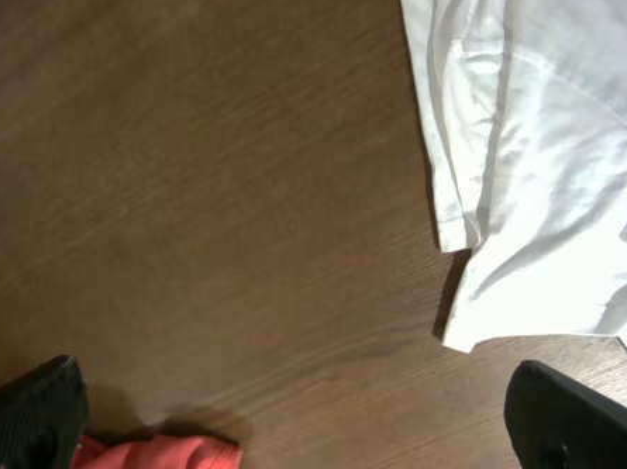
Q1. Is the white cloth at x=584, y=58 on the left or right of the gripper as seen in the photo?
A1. Right

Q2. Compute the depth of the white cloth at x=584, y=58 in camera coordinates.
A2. 283 mm

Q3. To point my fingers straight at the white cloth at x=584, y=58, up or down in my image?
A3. Up

